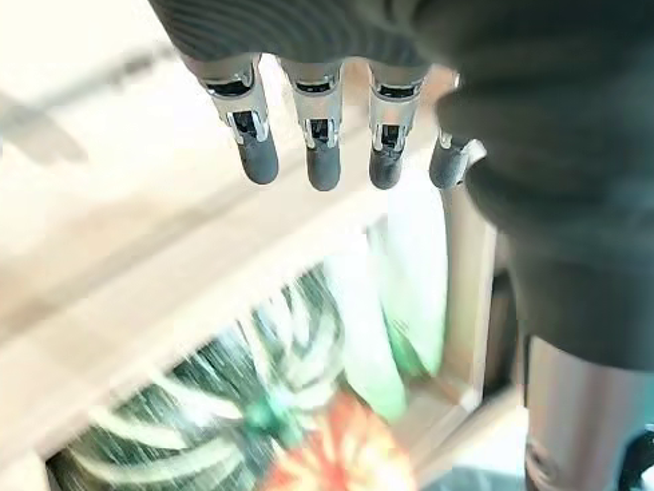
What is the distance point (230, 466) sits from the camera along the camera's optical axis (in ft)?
0.818

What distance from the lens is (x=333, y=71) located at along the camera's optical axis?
0.423 ft

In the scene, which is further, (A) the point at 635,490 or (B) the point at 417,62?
(B) the point at 417,62

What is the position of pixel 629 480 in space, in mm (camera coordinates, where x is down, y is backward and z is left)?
(35, -57, -45)

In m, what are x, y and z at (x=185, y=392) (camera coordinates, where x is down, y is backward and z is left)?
(0.079, -0.225, 0.076)

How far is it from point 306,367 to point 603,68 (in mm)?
258

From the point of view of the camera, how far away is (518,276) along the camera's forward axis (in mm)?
60

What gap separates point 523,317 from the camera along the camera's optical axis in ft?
0.204

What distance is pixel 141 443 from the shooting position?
0.220 metres

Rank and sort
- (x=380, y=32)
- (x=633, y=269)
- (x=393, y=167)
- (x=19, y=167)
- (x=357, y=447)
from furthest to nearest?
(x=357, y=447) → (x=19, y=167) → (x=393, y=167) → (x=380, y=32) → (x=633, y=269)

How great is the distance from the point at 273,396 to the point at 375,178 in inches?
6.07

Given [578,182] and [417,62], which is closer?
[578,182]

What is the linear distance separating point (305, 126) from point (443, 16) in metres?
0.110

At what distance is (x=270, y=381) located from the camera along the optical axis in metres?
0.252

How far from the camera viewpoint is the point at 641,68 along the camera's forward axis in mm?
38

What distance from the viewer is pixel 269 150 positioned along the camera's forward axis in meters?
0.158

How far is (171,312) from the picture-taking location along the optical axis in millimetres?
190

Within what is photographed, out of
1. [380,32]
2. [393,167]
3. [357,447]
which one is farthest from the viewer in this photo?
[357,447]

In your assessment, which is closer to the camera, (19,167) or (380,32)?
(380,32)

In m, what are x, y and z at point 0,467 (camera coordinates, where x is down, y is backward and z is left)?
(0.090, -0.172, 0.132)

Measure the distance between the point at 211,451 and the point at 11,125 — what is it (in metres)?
0.201
